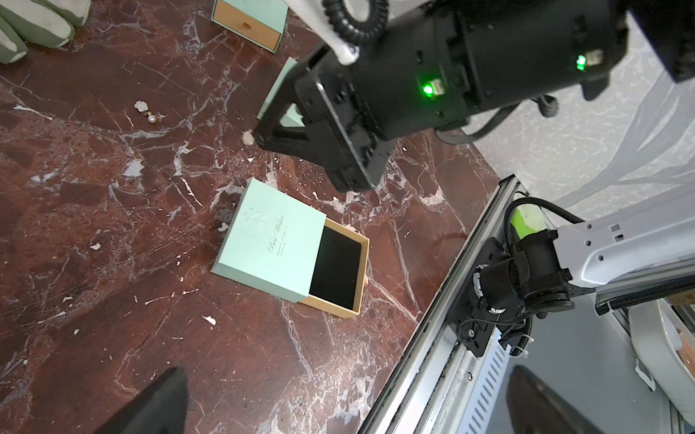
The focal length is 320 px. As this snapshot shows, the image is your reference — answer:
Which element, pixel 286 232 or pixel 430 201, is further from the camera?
pixel 430 201

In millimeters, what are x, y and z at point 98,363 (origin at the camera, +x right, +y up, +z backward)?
(-194, -106, -253)

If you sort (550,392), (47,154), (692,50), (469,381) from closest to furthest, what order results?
(550,392), (692,50), (47,154), (469,381)

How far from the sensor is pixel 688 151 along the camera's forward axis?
1.741ft

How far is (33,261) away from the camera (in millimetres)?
253

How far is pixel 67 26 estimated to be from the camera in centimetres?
30.9

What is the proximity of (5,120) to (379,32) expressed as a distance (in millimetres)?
336

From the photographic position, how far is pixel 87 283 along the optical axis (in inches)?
10.46

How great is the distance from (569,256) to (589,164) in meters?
0.359

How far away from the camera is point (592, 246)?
353 millimetres

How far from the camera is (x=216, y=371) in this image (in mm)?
292

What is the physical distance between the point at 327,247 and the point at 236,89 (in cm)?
23.0

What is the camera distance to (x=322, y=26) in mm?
148

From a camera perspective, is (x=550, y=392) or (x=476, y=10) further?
(x=476, y=10)

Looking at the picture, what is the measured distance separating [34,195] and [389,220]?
0.384 metres

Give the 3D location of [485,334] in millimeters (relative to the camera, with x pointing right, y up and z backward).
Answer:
(198, -157, -468)

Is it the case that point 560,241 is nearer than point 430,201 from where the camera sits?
Yes

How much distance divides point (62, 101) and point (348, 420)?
40.8 cm

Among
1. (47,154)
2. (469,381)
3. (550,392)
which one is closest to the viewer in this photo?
(550,392)

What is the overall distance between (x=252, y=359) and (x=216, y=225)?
0.130m

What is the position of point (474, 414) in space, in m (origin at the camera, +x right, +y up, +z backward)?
(0.161, -0.234, -0.418)

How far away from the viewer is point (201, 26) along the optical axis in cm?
41.9

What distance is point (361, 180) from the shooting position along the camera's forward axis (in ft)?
0.555
